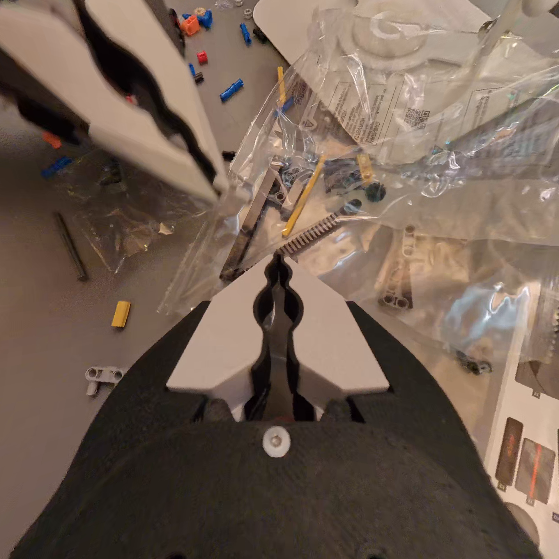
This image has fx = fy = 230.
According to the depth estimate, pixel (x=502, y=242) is 154 mm from the camera.
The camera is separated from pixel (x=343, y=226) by 164 mm.
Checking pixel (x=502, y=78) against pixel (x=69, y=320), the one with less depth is pixel (x=69, y=320).
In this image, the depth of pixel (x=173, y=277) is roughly 162 mm.
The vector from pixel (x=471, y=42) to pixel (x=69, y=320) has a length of 374 mm.
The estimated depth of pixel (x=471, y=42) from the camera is 193 mm.
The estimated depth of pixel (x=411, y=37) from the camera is 193 mm.
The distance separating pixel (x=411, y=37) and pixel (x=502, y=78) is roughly 79 mm.
